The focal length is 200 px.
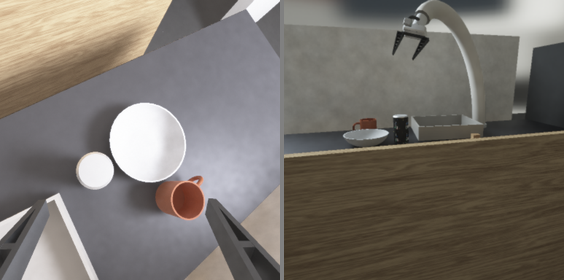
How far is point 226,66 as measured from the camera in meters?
0.66

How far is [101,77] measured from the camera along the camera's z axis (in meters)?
0.52

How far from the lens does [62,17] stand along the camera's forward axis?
67.4 cm

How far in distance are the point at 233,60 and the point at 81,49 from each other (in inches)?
25.39

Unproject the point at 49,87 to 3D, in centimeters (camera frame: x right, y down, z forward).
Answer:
(-48.9, -28.4, 104.2)

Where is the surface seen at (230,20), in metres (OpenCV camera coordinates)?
(0.310, -0.413, 0.707)

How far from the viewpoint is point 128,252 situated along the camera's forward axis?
450 millimetres

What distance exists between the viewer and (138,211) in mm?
476

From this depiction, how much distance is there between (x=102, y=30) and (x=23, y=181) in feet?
2.43

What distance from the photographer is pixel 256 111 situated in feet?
2.15

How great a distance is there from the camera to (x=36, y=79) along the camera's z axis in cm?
91.2

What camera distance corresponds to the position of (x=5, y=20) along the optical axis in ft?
1.84

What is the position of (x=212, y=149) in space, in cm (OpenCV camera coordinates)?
(20.5, 2.6, 57.6)

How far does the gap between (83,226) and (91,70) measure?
95.3 centimetres

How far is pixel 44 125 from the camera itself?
0.45 meters

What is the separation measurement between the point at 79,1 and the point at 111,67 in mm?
618

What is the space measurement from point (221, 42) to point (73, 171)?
0.62 m

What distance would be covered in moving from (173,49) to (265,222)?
71.9cm
